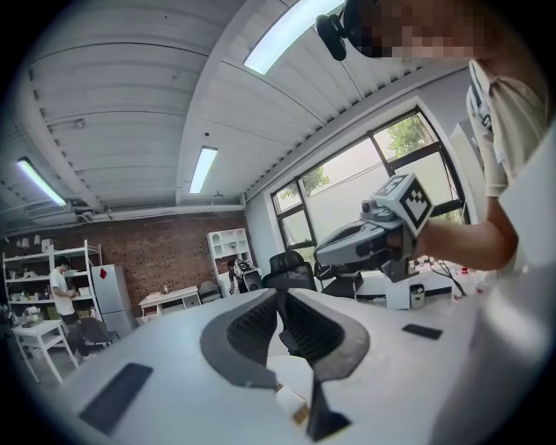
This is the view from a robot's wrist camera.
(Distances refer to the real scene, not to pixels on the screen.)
<question>How far is pixel column 339, row 209 located from pixel column 363, row 170?</question>
<answer>0.81 m.</answer>
<question>Compared with pixel column 305, row 137, is pixel column 277, row 188 farther from the camera? Yes or no?</question>
<answer>Yes.</answer>
<question>Depth of pixel column 197, row 149 from the viewer?</question>
<answer>1.66 m.</answer>
<question>Which is closer to the camera if you compare pixel column 322, row 142 and pixel column 339, row 209?</question>
<answer>Pixel column 322, row 142.</answer>
